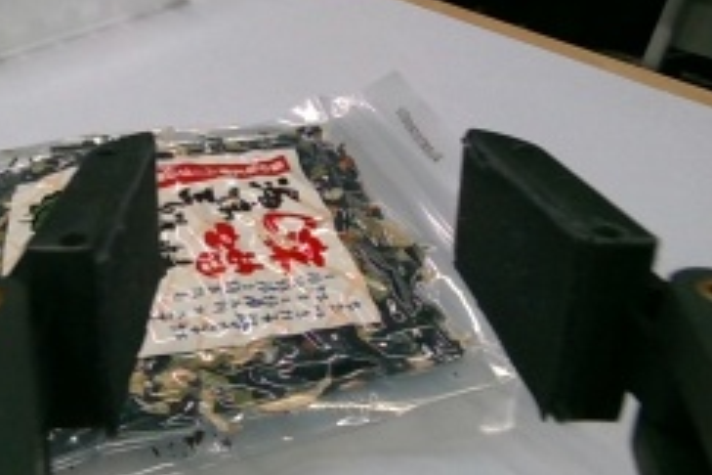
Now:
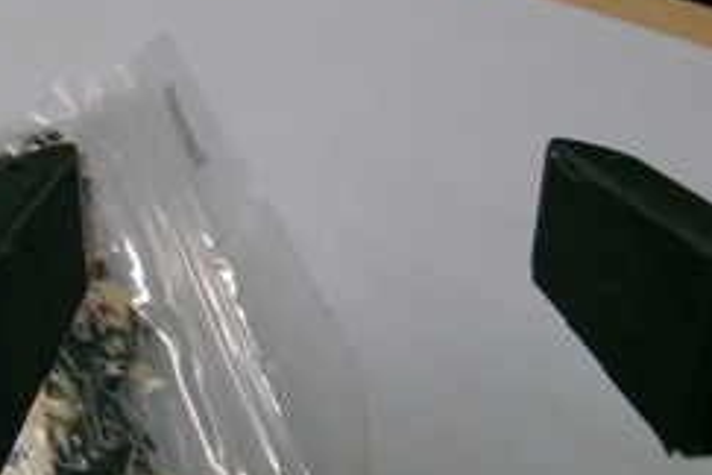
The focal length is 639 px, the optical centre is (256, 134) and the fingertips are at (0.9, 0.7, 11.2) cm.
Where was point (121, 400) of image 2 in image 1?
[415, 286]
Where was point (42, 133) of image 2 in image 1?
[310, 127]
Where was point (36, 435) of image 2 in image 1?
[364, 296]
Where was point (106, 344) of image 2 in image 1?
[394, 254]
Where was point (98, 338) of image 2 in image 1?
[392, 247]
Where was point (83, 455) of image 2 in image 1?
[400, 313]
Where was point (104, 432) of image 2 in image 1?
[412, 301]
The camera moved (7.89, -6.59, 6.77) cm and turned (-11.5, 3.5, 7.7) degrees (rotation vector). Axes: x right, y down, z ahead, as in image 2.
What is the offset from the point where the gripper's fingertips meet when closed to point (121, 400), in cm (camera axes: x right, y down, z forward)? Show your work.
Match in image 1: (415, 286)
Lens distortion: small
Without the rotation = (415, 286) rotated by (11.5, -3.5, -7.7) degrees = (381, 135)
Disparity in y = 135 − 400 = -265 px
Pixels from centre = 135 − 134 = 1 px
Depth = (focal length × move down − pixels from centre × move ahead) ÷ disparity = (639 × (-6.59) − 1 × 6.77) ÷ (-265) = (-4211.01 − 6.77) ÷ (-265) = -4217.78 ÷ (-265) = 15.9 cm
Right of the camera = (x − centre x) × depth ÷ focal length = (121 − 256) × 15.9 ÷ 639 = -3.4 cm
Down from the camera = (y − centre y) × depth ÷ focal length = (400 − 134) × 15.9 ÷ 639 = 6.6 cm
Offset = (right, down, depth) − fingertips = (-3.4, 6.6, 15.9) − (0.9, 0.7, 11.2) = (-4.3, 5.9, 4.7) cm
Would closing now pinch that exact spot? no
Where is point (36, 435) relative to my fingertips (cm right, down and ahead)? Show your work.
Match in image 1: (364, 296)
Lens distortion: small
Without the rotation = (364, 296) rotated by (11.5, -3.5, -7.7) degrees = (333, 151)
Disparity in x = 333 − 36 = 297 px
Pixels from centre = 333 − 256 = 77 px
Depth = (focal length × move right − pixels from centre × move ahead) ÷ disparity = (639 × 7.89 − 77 × 6.77) ÷ 297 = (5041.71 − 521.29) ÷ 297 = 4520.42 ÷ 297 = 15.2 cm
Right of the camera = (x − centre x) × depth ÷ focal length = (36 − 256) × 15.2 ÷ 639 = -5.2 cm
Down from the camera = (y − centre y) × depth ÷ focal length = (435 − 134) × 15.2 ÷ 639 = 7.2 cm
Offset = (right, down, depth) − fingertips = (-5.2, 7.2, 15.2) − (0.9, 0.7, 11.2) = (-6.1, 6.5, 4.0) cm
Would closing now pinch that exact spot? no
